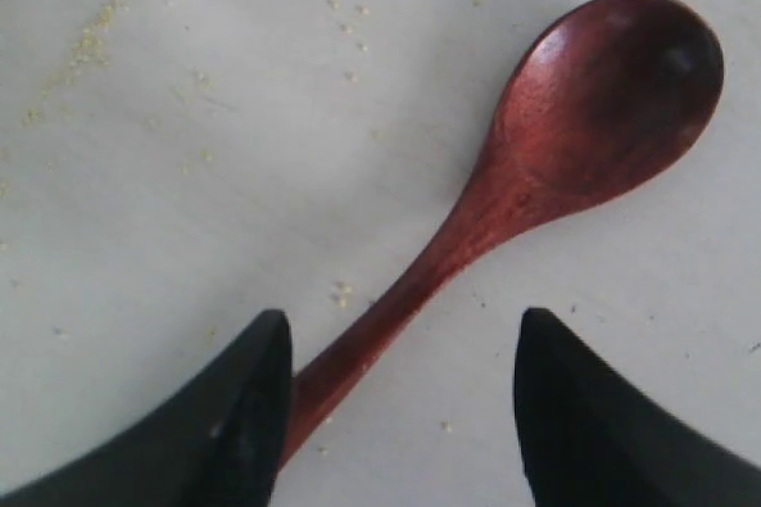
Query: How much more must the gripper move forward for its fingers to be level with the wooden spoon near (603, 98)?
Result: 1.9 in.
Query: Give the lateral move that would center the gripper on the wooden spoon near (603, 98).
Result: 1.9 in to the right.
